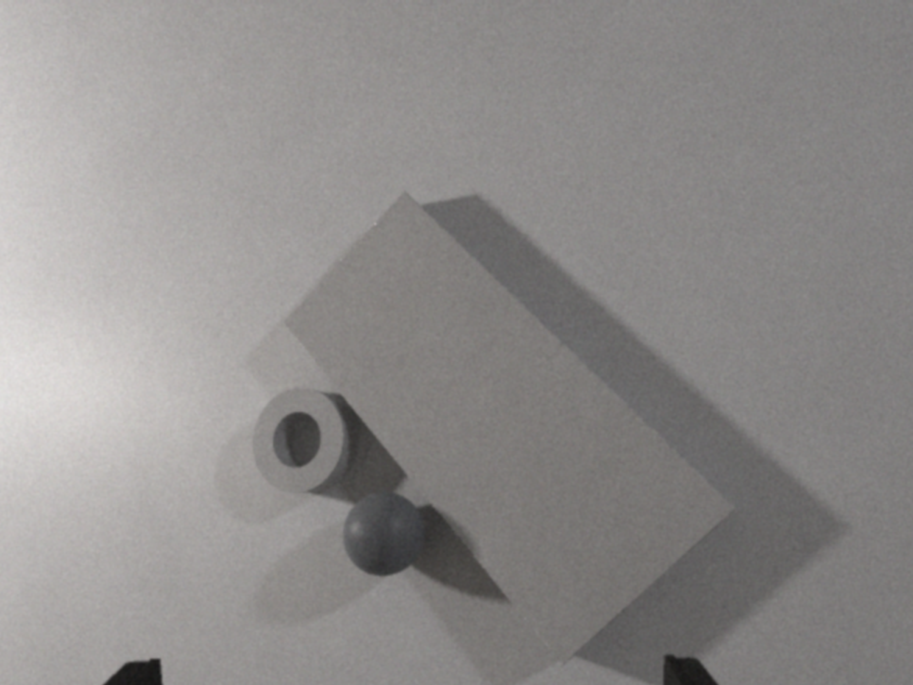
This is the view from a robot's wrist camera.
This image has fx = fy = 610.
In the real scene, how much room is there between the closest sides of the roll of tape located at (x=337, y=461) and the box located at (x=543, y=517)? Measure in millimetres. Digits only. 8
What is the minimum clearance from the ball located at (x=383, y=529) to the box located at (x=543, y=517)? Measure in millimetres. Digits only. 8
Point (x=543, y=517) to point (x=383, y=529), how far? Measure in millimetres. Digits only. 79
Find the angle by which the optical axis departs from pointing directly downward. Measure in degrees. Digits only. 23
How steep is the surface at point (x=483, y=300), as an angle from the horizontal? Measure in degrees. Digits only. 0
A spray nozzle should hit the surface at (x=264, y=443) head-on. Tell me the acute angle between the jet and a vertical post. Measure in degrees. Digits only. 1
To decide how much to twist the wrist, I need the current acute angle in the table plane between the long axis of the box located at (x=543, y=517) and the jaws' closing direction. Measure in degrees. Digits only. 48
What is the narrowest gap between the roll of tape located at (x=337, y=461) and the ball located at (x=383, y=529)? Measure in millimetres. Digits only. 25
